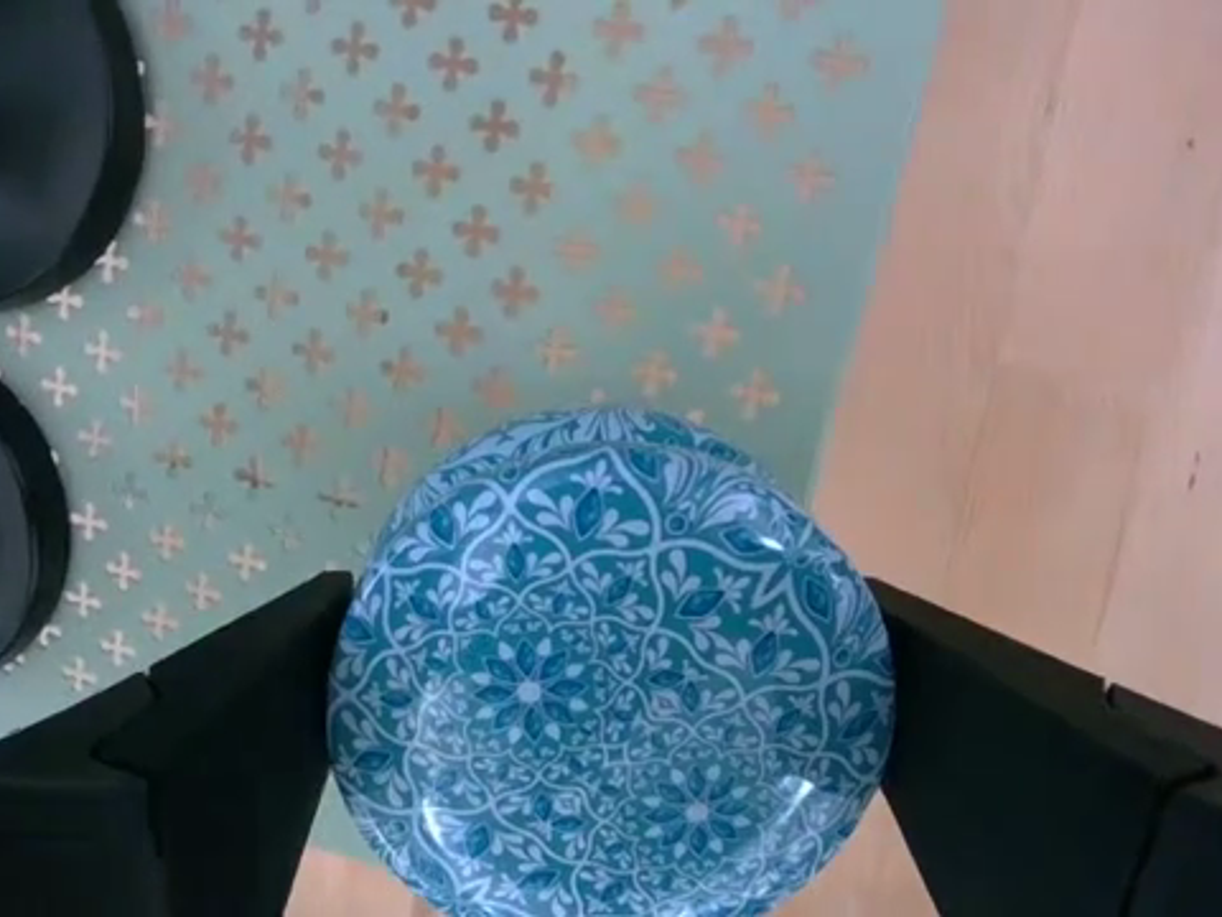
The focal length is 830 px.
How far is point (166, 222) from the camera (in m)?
0.139
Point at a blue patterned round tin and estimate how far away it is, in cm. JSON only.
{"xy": [612, 663], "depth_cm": 8.8}
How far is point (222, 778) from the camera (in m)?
0.070
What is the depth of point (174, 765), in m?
0.062
